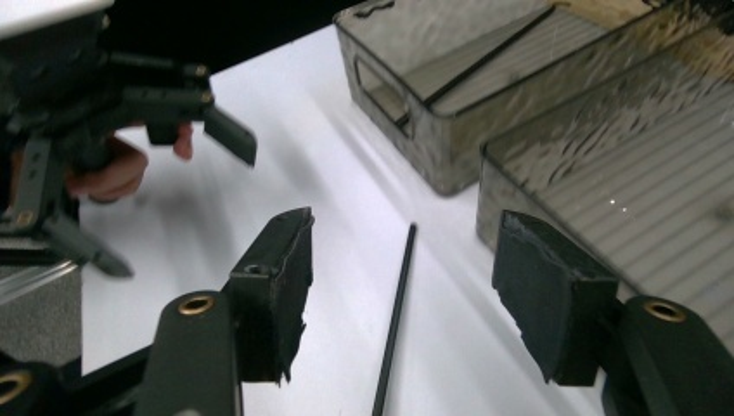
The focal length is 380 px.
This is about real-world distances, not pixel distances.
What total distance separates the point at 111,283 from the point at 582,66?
0.36m

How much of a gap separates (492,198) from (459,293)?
63 mm

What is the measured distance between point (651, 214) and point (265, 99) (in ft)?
1.11

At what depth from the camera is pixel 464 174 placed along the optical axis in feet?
0.84

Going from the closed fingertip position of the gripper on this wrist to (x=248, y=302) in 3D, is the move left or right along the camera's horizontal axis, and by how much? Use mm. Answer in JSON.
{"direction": "left", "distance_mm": 30}

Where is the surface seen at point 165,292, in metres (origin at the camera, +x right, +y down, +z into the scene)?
(-0.143, 0.060, 0.266)

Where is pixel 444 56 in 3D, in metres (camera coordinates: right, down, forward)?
(0.076, -0.150, 0.371)

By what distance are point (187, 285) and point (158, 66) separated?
146mm

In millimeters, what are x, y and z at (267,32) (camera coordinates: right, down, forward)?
(-127, -225, 479)

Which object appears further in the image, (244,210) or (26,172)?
(244,210)

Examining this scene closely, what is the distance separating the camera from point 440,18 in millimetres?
346

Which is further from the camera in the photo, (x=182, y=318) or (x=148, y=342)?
(x=148, y=342)

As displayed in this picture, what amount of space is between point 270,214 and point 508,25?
305 mm

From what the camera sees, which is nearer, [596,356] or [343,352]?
[596,356]

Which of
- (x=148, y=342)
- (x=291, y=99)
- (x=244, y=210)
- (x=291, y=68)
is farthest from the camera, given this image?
(x=291, y=68)

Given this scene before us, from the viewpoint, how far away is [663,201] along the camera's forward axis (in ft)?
0.78

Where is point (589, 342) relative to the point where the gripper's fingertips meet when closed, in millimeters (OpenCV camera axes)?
(33, 19, -42)

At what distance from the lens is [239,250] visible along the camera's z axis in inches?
10.85

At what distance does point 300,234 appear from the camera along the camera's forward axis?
8.5 cm

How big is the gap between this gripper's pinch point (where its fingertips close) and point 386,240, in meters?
0.15

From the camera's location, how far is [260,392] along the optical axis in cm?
21.2

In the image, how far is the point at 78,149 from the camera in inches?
8.26

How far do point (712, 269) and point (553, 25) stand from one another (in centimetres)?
27.0

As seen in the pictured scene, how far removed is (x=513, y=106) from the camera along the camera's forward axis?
22.8cm

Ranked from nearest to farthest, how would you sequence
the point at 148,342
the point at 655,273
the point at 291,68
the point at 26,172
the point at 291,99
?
the point at 26,172 < the point at 655,273 < the point at 148,342 < the point at 291,99 < the point at 291,68

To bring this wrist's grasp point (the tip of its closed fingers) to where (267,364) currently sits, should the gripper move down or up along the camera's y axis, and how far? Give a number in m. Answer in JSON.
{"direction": "down", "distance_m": 0.023}

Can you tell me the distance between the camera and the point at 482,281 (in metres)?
0.23
